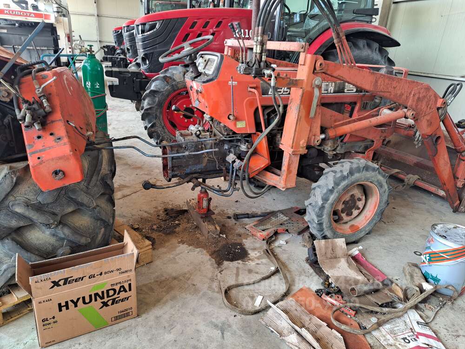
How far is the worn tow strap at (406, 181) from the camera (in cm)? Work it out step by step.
Endpoints: (388, 176), (419, 177)
True size ≈ 35.5 cm
Size in the image = √((419 - 388)² + (177 - 176)²) = 31 px
Focal length ≈ 340 px
Depth = focal length · true size / size in the image = 340 · 35.5 / 31 = 389.4 cm
